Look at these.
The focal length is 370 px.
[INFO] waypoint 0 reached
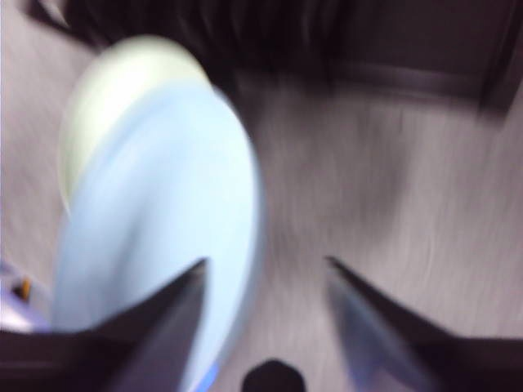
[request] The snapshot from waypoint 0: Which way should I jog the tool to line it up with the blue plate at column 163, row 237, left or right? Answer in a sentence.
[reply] Relative to the end effector, the blue plate at column 163, row 237 falls on the left.
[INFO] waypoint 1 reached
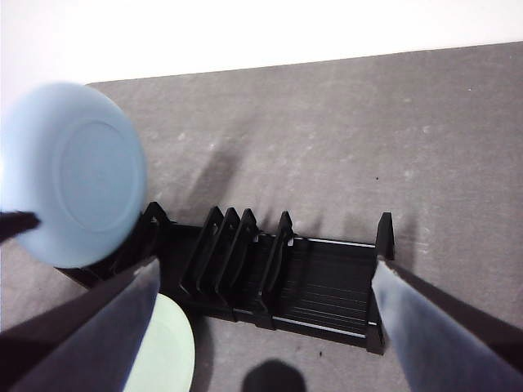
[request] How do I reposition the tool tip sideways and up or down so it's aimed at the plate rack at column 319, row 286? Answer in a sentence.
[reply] Centering the claw on the plate rack at column 319, row 286 means moving it 60 mm to the right and 181 mm down.
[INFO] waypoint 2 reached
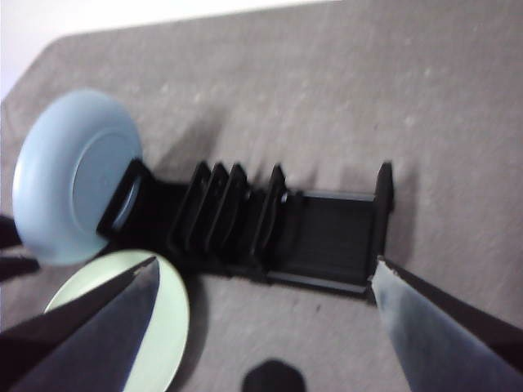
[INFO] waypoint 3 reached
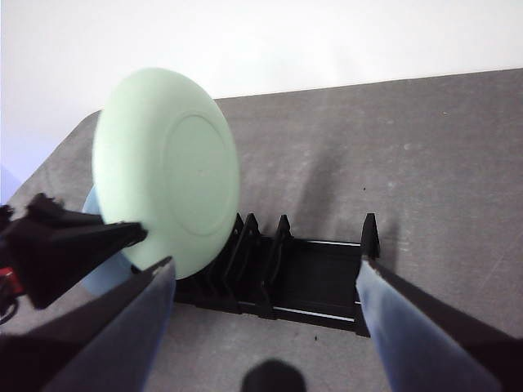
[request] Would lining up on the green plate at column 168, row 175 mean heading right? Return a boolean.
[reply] false
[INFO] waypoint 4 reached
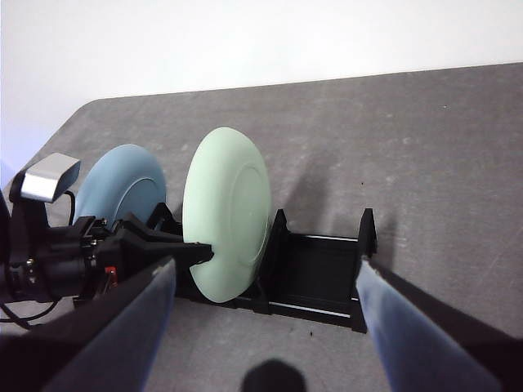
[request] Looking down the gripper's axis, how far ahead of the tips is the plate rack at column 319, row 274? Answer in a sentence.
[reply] The fingertips would come level with the plate rack at column 319, row 274 after a forward move of 292 mm.
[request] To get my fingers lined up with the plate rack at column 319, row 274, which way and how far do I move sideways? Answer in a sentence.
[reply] The TCP must translate sideways to align with the plate rack at column 319, row 274, by 67 mm to the right.
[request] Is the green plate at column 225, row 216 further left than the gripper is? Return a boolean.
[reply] true
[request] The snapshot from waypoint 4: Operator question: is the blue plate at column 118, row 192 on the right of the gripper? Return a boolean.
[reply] false
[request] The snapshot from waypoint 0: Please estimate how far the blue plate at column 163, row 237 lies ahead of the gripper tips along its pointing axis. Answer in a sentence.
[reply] Depth-wise, along the approach, the blue plate at column 163, row 237 lies in front of the fingers by 93 mm.
